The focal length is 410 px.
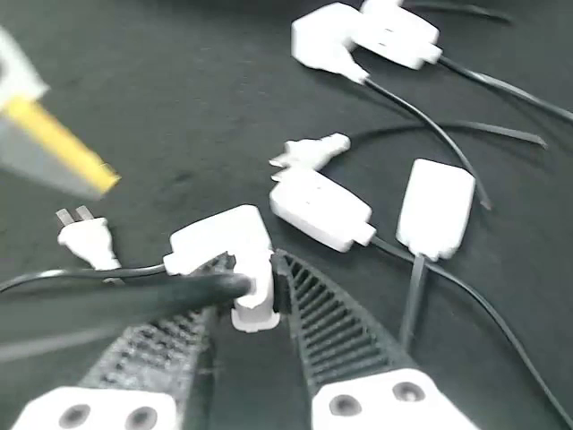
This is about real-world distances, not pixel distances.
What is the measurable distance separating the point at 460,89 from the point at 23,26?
1.273ft

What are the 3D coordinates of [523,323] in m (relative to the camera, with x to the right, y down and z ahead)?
(0.119, 0.057, 0.201)

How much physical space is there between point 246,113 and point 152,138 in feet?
0.226

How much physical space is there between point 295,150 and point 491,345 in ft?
0.480

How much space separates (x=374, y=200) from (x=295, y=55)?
5.69 inches

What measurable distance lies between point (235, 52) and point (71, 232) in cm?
18.6

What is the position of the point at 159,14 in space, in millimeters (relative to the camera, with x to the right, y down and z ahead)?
(-109, -173, 365)

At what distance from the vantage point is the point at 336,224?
219mm

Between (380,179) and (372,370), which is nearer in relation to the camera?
(372,370)

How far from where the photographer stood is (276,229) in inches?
9.49

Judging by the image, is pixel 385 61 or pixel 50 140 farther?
pixel 385 61

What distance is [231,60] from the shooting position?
32.3 cm

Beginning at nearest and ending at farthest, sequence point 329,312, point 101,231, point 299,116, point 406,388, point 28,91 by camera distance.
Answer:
point 406,388 → point 329,312 → point 28,91 → point 101,231 → point 299,116

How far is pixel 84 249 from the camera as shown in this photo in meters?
0.234

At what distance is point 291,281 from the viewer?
117 mm

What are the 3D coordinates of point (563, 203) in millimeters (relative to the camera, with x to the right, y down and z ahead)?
(160, -3, 231)

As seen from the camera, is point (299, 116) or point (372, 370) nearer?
point (372, 370)

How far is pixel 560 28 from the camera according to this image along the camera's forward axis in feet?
1.007

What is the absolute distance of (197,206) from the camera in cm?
25.4

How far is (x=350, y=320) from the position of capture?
3.87 inches

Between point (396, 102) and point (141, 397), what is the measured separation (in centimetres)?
25.7

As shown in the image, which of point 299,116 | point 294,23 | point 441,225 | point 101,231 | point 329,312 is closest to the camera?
point 329,312

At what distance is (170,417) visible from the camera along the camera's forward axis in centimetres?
7.1
